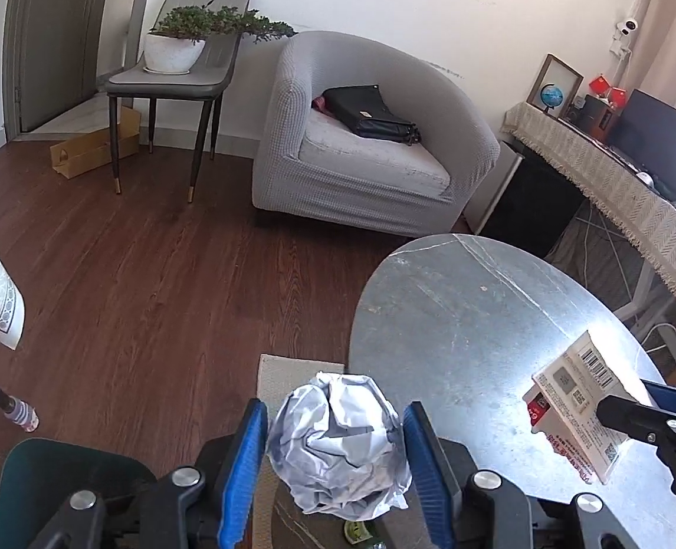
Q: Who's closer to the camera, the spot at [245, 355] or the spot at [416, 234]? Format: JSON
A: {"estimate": "spot at [245, 355]"}
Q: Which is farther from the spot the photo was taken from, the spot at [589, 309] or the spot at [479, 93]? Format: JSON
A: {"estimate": "spot at [479, 93]"}
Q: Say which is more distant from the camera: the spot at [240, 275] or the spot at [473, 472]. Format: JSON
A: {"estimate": "spot at [240, 275]"}
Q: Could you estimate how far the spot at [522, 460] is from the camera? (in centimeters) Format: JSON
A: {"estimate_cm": 19.8}
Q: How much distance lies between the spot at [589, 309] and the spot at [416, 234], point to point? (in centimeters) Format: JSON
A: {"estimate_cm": 83.7}
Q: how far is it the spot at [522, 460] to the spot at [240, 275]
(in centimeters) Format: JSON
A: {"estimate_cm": 91.2}
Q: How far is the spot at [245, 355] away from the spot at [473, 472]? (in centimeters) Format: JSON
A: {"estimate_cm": 78.8}
